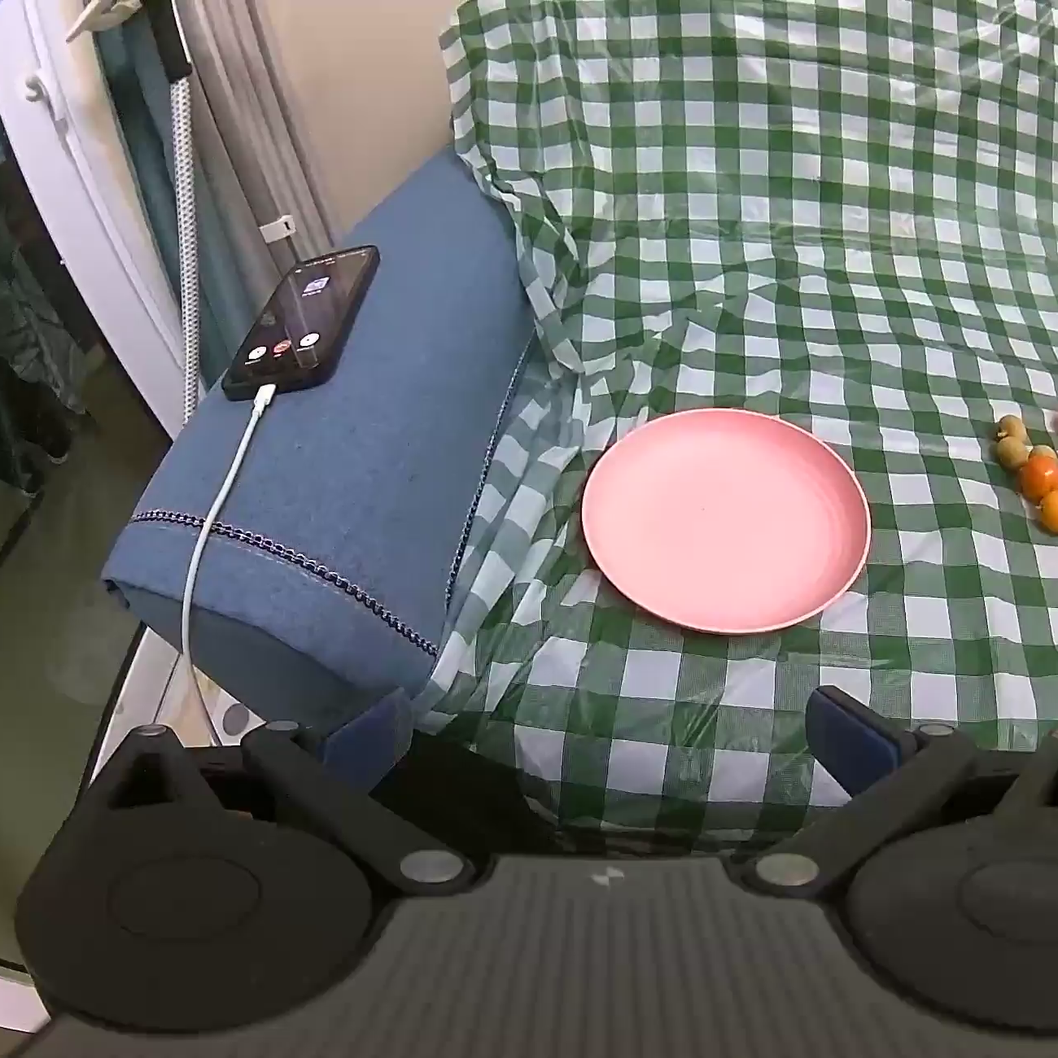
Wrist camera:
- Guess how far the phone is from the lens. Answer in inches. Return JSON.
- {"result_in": 12.5}
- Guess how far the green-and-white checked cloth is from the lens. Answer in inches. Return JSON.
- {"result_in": 23.5}
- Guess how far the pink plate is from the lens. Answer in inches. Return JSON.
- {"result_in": 16.6}
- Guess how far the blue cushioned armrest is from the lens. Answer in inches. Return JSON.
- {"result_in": 10.4}
